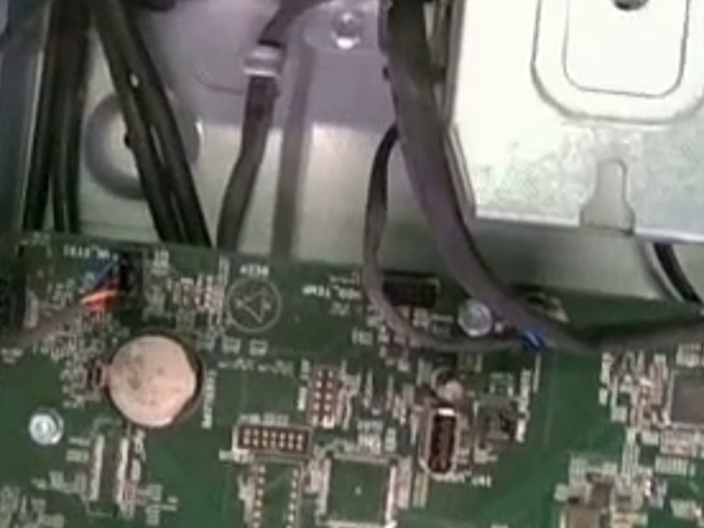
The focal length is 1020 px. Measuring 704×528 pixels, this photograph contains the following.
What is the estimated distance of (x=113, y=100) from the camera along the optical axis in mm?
249

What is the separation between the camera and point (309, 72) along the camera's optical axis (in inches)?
9.72

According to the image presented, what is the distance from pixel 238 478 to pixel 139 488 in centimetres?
2.3

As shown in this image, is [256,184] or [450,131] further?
[256,184]

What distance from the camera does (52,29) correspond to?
0.811 feet

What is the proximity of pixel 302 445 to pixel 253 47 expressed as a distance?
0.096 metres

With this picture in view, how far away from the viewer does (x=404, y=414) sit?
23.3 cm

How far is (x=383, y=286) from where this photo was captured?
23.1cm

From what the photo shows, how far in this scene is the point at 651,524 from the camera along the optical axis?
0.763 ft

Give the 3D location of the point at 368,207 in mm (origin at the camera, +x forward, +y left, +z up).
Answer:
(226, -4, 13)

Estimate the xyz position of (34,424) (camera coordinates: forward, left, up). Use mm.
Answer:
(231, 73, -37)

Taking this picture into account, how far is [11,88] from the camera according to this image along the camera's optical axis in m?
0.237

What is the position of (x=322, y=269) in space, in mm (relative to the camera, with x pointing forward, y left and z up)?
(233, 7, -1)

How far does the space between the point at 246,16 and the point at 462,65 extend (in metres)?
0.113

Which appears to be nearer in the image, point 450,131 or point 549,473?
point 450,131

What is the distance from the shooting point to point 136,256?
0.233 metres

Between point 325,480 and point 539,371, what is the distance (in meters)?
0.055

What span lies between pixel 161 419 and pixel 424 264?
0.070m

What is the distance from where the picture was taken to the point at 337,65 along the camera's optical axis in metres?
0.247

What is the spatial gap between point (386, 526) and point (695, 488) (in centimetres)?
7.2
